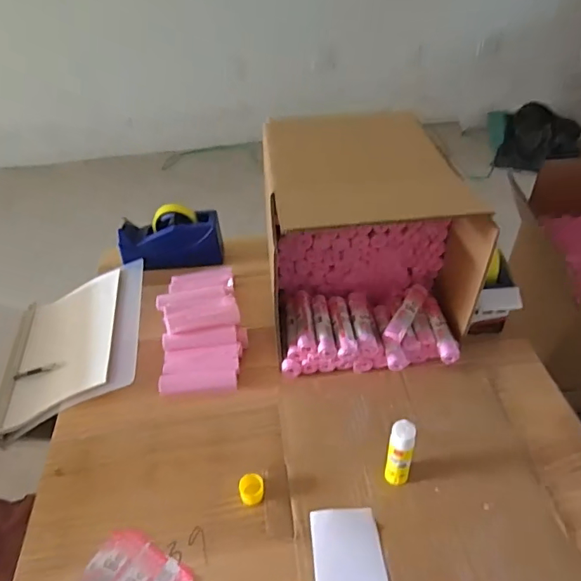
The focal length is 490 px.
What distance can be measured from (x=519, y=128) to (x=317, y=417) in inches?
82.41

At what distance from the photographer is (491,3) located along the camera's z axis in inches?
94.53

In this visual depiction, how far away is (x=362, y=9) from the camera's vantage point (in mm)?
2440

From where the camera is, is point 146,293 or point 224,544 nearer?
point 224,544

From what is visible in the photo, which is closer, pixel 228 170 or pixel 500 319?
pixel 500 319

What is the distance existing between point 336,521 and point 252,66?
241.0cm

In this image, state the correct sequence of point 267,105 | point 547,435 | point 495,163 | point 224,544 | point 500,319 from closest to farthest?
point 224,544
point 547,435
point 500,319
point 495,163
point 267,105

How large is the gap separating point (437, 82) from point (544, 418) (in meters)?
2.38

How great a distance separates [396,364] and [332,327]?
0.11 m

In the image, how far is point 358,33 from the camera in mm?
2506

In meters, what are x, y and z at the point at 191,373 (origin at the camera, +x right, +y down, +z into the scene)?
(-0.157, 0.131, 0.769)

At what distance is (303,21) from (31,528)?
2468 millimetres

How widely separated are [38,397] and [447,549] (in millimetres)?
644

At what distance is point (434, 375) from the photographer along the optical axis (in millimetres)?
772

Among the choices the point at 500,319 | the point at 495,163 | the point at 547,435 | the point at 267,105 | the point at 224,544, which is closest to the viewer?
the point at 224,544

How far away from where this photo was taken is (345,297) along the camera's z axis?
32.67 inches

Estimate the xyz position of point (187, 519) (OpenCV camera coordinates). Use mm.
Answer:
(-133, 296, 629)

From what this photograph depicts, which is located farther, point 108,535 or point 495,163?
point 495,163

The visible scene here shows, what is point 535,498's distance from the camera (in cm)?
62.6

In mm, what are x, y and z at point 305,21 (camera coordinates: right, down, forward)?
(74, -1343, 2426)

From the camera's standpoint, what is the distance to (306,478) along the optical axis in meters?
0.66

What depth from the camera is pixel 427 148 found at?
0.92 m

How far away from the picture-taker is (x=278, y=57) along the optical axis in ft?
7.98
